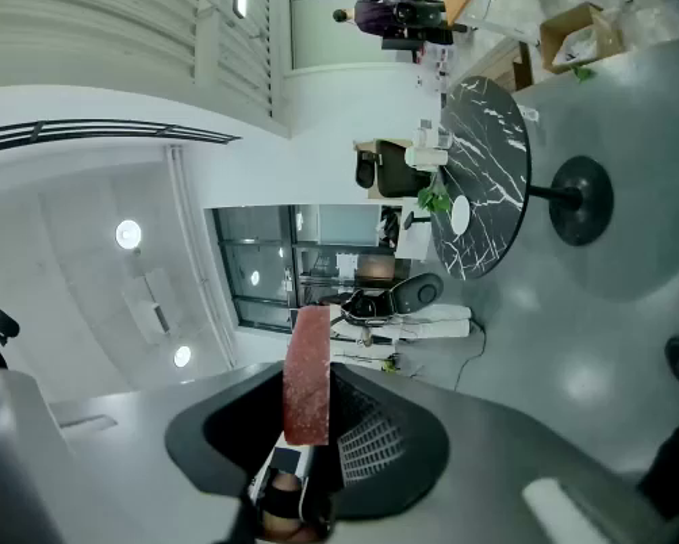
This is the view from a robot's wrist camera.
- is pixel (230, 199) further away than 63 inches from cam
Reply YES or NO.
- YES.
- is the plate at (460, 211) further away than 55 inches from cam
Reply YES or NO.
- NO.
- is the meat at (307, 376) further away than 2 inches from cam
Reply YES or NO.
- YES.
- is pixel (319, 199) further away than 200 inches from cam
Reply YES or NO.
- NO.
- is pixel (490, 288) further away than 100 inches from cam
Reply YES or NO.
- NO.
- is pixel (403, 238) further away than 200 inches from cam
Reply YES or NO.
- NO.
